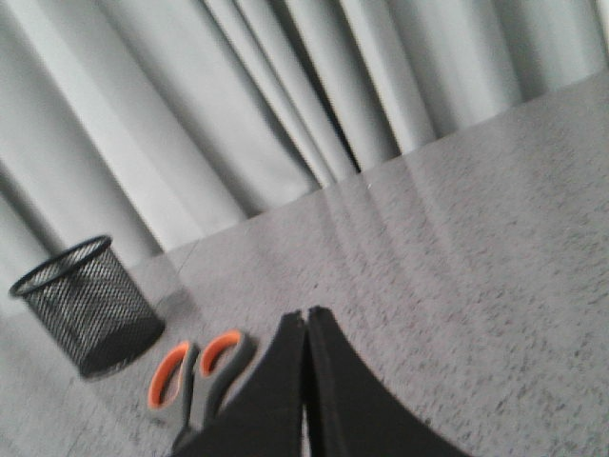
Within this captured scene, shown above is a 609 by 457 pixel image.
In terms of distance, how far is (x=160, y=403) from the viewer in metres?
0.324

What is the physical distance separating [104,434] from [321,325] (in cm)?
28.6

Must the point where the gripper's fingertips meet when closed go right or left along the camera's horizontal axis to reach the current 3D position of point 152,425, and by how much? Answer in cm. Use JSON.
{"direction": "left", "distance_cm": 10.1}

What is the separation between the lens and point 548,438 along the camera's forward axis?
0.607 ft

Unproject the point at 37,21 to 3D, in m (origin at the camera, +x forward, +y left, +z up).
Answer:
(0.546, 0.315, 0.229)

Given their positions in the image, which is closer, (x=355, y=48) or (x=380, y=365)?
(x=380, y=365)

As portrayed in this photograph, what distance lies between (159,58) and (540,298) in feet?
1.747

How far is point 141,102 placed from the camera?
583 millimetres

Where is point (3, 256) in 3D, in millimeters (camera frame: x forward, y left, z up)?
(663, 430, -53)

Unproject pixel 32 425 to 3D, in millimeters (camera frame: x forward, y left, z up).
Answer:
(370, 217, -162)

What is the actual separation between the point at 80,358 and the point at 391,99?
445mm

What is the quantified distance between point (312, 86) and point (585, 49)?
326 millimetres

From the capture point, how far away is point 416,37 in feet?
1.930

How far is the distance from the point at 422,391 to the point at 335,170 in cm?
41.5

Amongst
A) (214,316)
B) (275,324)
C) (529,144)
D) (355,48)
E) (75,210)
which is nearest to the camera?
(275,324)

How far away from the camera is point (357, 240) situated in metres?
0.426

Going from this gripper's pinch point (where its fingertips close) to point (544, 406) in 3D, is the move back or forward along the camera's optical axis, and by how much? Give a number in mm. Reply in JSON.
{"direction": "forward", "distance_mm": 80}

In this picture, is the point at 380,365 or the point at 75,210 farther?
the point at 75,210

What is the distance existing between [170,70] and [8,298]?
0.427 meters

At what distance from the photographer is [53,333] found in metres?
0.390

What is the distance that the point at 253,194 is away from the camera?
0.664 meters

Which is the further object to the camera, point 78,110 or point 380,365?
point 78,110

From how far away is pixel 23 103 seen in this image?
1.967ft

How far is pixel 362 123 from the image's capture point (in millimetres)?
611

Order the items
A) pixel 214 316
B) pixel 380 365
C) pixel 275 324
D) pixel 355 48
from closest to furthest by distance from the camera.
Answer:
pixel 380 365 → pixel 275 324 → pixel 214 316 → pixel 355 48

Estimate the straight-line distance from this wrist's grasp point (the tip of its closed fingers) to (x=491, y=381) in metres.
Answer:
0.142

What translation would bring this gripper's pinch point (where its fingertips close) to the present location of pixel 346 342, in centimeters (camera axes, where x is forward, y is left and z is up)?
(-2.4, -0.7, 0.7)
